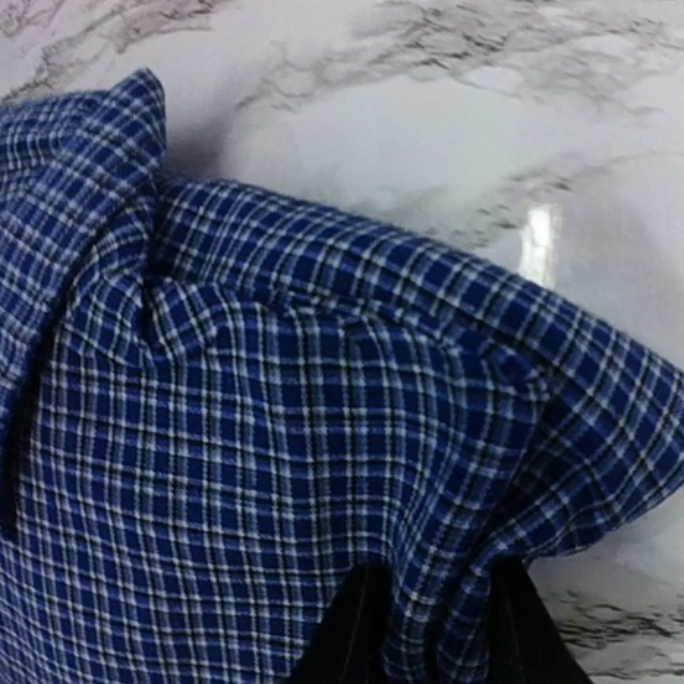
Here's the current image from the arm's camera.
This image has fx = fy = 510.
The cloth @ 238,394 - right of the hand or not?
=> no
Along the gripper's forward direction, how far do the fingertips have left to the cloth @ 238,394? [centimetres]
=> The cloth @ 238,394: 3.0 centimetres.
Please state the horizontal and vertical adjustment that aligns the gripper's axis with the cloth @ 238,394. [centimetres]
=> Shift 4.0 centimetres to the left and 2.7 centimetres up.
